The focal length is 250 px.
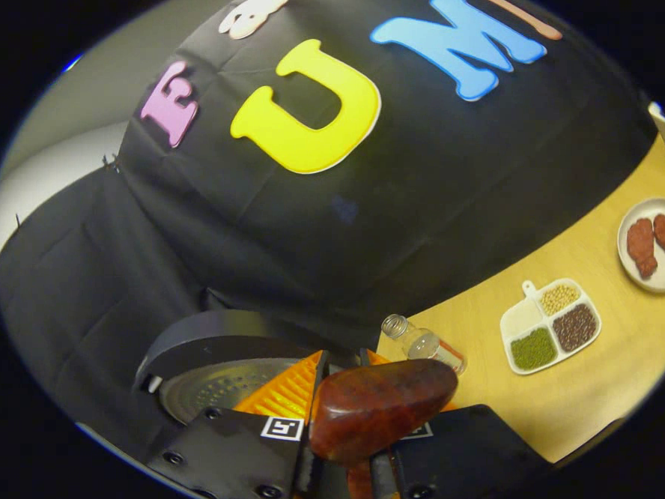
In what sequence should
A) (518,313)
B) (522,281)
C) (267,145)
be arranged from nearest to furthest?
(518,313), (522,281), (267,145)

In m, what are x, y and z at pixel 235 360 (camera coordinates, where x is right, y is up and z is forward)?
(-0.059, -0.075, 0.122)

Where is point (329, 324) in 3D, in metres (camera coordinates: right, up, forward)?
(-0.009, -0.232, 0.623)

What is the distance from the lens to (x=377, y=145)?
0.405 m

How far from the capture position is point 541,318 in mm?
260

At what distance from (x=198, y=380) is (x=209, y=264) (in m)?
0.585

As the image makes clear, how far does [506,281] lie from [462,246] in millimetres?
132

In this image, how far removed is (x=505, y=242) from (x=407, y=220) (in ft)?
0.732

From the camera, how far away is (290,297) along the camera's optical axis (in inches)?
24.76

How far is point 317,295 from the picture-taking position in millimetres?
617

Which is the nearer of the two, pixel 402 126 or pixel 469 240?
pixel 402 126

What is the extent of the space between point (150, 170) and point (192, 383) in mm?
796

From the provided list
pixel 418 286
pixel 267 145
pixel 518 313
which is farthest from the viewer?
pixel 418 286

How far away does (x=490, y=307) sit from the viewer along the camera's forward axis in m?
0.390

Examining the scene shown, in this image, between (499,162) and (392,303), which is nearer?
(499,162)

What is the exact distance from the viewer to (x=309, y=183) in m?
0.475

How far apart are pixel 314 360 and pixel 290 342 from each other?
2.2 centimetres

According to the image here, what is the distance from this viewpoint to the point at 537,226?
0.367 m

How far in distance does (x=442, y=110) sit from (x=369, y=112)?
13.7cm

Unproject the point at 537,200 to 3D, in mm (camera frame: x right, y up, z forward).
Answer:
(411, 115, 344)

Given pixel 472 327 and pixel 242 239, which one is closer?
pixel 472 327

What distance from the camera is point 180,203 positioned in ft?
1.965

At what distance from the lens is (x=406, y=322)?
0.307m
